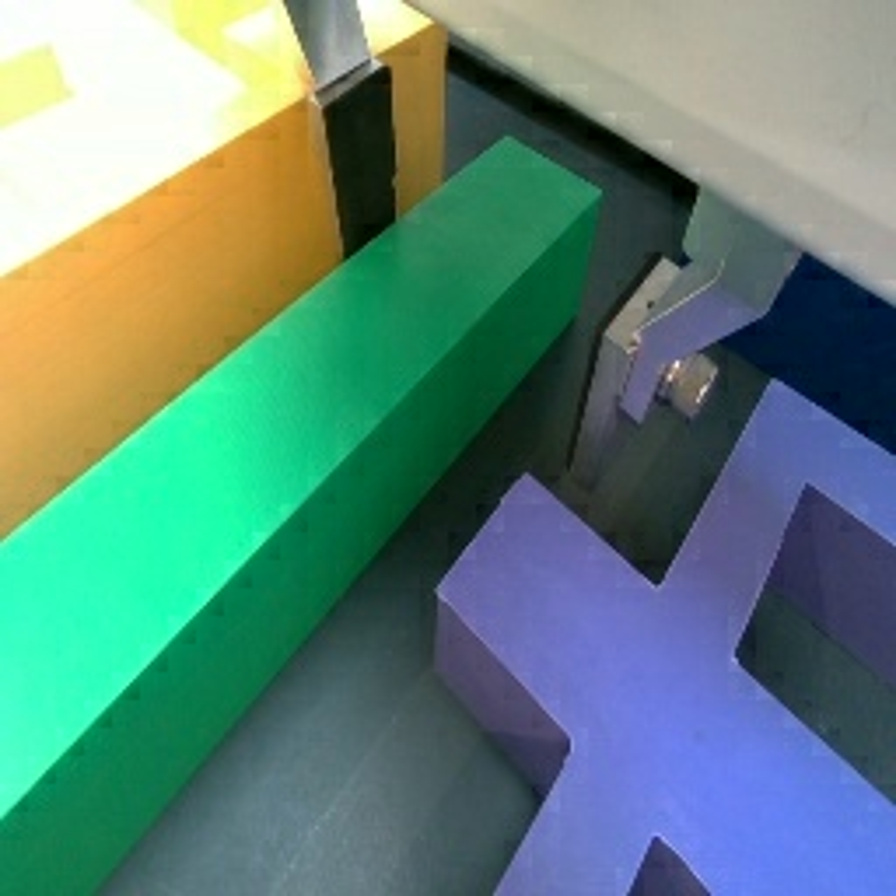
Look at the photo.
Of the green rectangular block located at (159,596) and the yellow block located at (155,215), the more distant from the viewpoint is the yellow block.
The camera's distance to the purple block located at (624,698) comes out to 98 millimeters.
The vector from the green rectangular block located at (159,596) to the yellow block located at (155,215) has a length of 76 millimeters.
